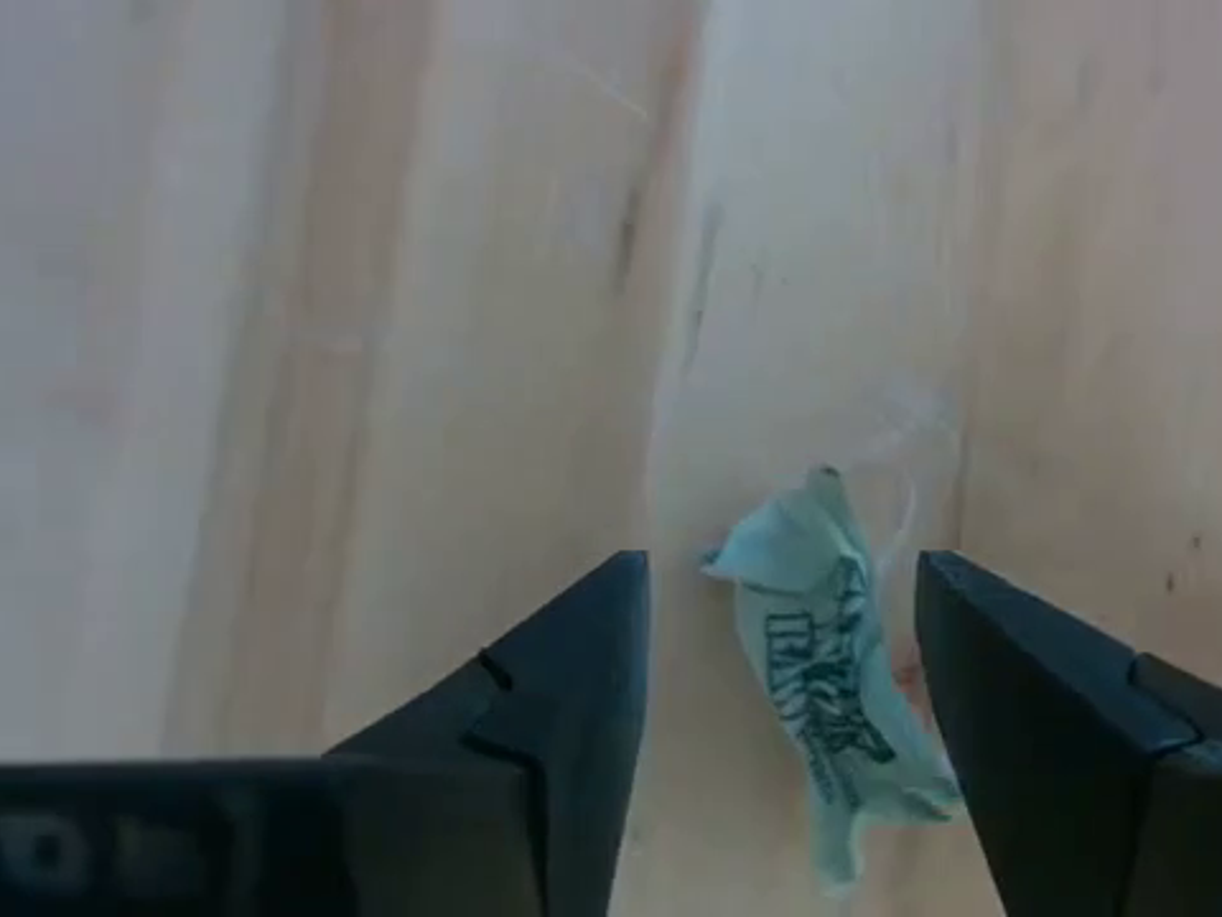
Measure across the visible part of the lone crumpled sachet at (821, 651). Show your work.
True span ≈ 4.5 cm
Edges: (766, 504), (885, 823)
Apparent span = sqrt((885 - 766)^2 + (823 - 504)^2) = 340 px
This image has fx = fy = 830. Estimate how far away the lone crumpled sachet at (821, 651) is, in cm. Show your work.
Distance = focal length * true span / apparent span = 830 * 4.5 / 340 = 11.0 cm
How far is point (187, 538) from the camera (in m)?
0.130
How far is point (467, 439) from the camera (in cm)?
12.6
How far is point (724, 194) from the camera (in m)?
0.125
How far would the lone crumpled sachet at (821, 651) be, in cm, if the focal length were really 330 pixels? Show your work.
Distance = focal length * true span / apparent span = 330 * 4.5 / 340 = 4.4 cm
